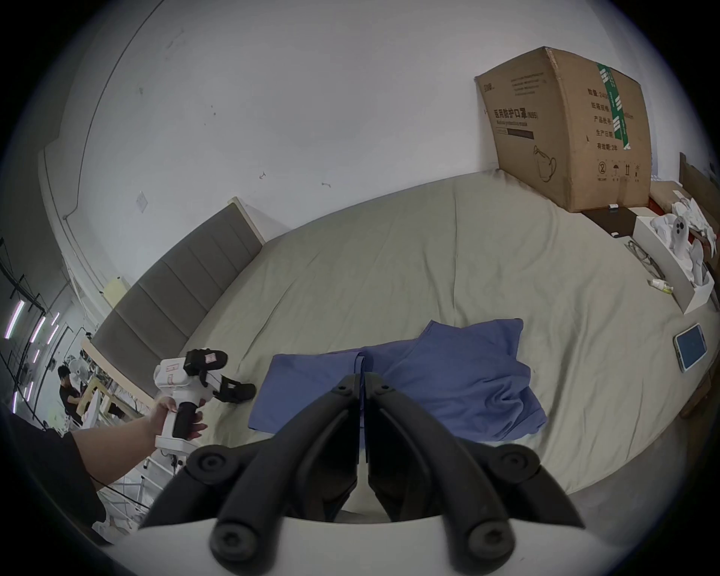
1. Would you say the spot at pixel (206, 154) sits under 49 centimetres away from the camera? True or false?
False.
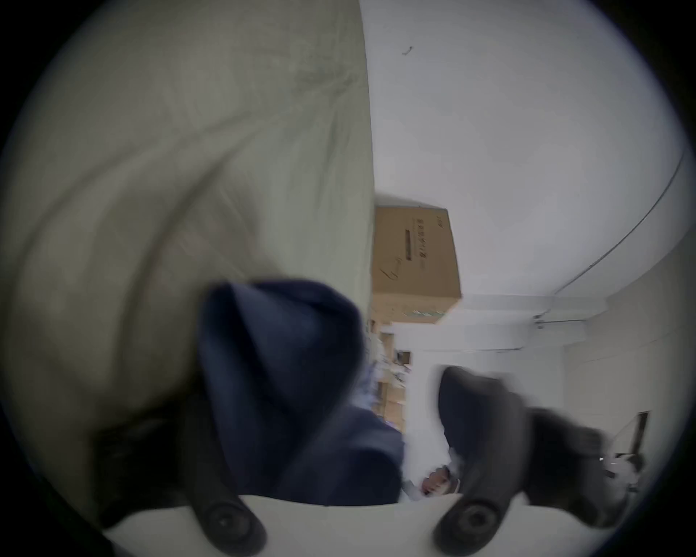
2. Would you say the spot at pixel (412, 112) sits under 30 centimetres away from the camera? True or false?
False.
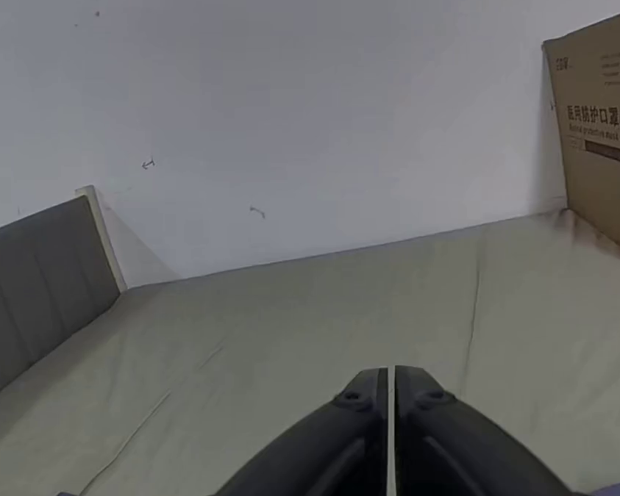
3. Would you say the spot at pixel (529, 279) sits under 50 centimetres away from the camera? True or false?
False.
